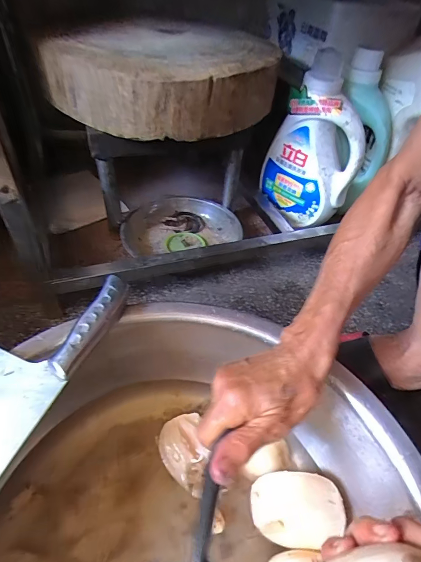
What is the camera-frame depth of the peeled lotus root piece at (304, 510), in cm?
33.7
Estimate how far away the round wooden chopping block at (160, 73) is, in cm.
54.4
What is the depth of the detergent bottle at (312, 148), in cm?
61.9
